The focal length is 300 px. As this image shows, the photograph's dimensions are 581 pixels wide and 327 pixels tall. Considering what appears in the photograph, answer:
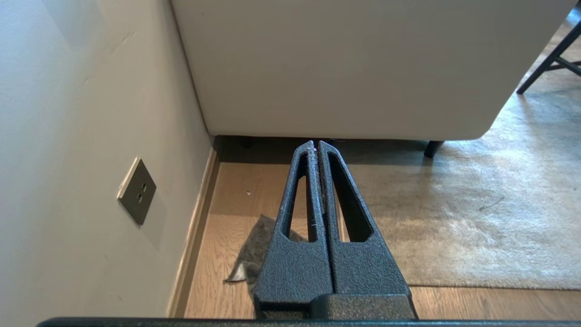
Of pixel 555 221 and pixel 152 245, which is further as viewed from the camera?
pixel 555 221

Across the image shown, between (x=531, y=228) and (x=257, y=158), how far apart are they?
0.879 meters

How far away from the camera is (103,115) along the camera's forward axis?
0.410m

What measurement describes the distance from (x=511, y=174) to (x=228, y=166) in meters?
0.970

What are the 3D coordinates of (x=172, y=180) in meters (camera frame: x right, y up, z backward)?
(-0.267, -0.027, -0.661)

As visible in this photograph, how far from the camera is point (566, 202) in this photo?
93.3cm

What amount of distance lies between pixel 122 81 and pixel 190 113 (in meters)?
0.317

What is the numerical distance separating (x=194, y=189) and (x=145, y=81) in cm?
36.5

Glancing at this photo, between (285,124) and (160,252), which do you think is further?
(285,124)

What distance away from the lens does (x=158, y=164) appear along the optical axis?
1.919 feet

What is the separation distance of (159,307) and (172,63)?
0.519m

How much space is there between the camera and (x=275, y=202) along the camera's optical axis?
922 millimetres

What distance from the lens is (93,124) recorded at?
1.278ft

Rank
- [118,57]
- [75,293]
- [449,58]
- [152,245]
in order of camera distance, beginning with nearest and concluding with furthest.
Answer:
[75,293] < [118,57] < [152,245] < [449,58]

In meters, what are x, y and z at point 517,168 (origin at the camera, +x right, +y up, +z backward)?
(0.789, 0.002, -1.025)

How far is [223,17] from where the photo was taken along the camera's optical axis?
634 mm

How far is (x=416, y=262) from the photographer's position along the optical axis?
2.635 ft

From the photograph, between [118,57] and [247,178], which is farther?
[247,178]

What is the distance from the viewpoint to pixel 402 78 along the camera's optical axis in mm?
744

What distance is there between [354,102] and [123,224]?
2.004 ft

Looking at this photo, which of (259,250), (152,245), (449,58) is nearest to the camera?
(152,245)

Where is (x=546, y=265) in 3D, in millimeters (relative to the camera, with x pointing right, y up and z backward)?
(694, -262, -801)

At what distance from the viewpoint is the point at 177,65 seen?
670mm
